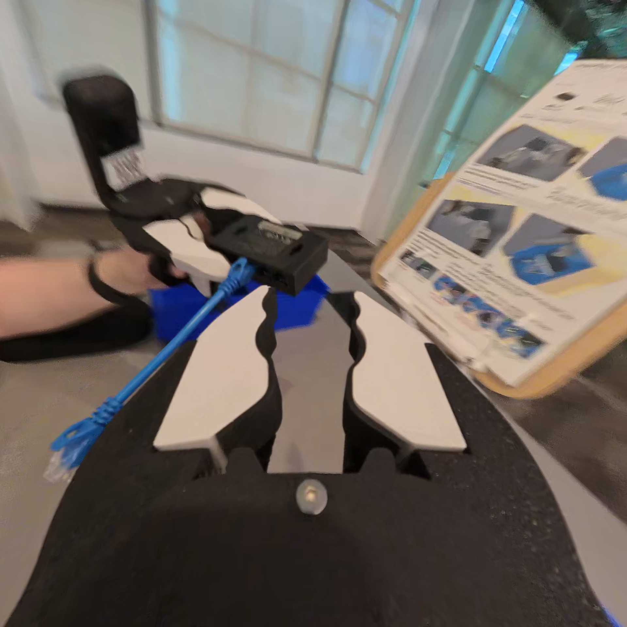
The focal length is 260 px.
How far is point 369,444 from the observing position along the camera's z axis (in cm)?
7.1

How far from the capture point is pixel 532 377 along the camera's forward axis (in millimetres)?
325

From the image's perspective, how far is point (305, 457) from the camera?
1.131 ft

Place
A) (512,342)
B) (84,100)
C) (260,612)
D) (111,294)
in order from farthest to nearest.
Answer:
(512,342) > (111,294) > (84,100) > (260,612)

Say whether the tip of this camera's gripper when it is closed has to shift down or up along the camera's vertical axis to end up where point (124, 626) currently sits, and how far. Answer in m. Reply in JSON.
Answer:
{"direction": "down", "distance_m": 0.053}

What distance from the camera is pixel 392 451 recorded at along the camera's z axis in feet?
0.208

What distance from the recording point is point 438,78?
2627 mm

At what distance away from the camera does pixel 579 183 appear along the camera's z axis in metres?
0.334

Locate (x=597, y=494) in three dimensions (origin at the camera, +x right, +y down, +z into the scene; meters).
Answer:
(1.366, 0.870, 1.264)

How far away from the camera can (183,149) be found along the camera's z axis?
2.348m

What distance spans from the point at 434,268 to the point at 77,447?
0.467m

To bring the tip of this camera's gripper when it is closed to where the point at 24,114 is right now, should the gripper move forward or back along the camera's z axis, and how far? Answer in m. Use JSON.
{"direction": "forward", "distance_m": 1.688}

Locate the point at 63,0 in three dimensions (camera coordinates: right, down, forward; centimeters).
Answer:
(-159.1, -199.7, 167.6)

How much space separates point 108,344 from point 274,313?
402 millimetres

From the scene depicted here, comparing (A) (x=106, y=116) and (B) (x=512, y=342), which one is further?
(B) (x=512, y=342)

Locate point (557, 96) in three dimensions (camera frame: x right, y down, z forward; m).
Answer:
(0.367, -0.326, 0.396)

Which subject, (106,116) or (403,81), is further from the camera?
(403,81)

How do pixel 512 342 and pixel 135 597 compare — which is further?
pixel 512 342

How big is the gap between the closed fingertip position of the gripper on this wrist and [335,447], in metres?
0.299

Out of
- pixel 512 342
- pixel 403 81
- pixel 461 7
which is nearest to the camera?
pixel 512 342

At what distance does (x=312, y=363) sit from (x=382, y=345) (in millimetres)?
399

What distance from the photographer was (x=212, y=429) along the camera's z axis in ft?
0.207

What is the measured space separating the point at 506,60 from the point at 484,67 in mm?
360

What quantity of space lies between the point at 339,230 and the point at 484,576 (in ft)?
12.682

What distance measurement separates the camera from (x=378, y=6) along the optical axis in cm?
243.7

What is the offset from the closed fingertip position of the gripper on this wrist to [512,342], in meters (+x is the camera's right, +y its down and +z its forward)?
(0.261, 0.049, 0.202)

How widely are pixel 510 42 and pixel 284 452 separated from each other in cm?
512.0
